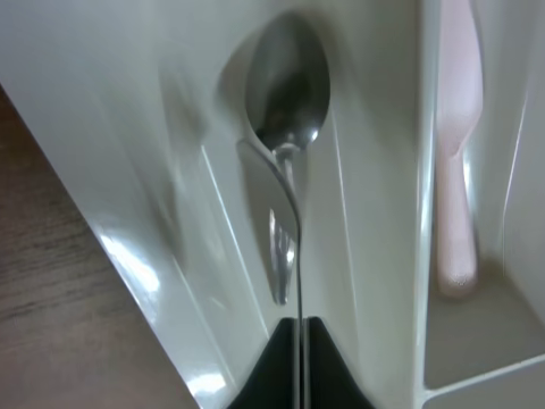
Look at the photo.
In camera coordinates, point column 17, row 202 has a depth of 5.7 inches.
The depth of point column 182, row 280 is 6.8 inches.
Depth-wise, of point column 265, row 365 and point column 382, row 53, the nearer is point column 265, row 365.
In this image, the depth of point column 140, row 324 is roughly 7.3 inches.
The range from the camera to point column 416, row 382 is 6.8 inches.
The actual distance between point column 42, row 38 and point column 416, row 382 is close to 8.0 inches.
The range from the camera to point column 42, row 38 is 4.7 inches.
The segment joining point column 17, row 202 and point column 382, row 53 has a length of 5.7 inches.
